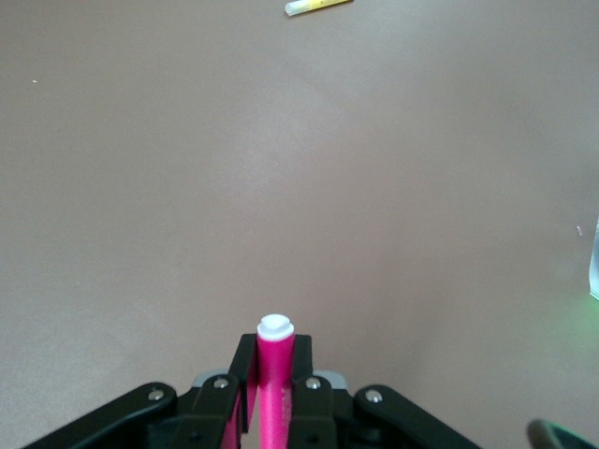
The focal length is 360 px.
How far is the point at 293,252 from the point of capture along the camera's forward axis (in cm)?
35.5

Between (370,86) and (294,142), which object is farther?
(370,86)

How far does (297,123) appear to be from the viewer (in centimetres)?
42.3

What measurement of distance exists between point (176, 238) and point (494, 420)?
0.34 meters

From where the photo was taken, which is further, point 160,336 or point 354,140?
point 354,140

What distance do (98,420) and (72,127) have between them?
334 millimetres

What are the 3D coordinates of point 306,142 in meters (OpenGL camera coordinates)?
(0.005, 0.095, -0.415)

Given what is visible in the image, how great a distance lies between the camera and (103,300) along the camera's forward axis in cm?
29.3

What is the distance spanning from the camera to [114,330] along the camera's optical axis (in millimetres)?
286

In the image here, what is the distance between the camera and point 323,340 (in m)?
0.33

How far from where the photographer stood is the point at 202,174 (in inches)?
14.31

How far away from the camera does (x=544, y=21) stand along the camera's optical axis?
27.19 inches

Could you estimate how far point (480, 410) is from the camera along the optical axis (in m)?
0.34

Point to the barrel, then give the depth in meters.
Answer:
(273, 393), 0.142 meters

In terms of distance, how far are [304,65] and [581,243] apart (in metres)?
0.43

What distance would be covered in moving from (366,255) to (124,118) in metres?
0.28

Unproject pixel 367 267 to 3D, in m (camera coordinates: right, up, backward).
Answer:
(0.067, -0.043, -0.369)

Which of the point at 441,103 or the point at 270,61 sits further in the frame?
the point at 441,103
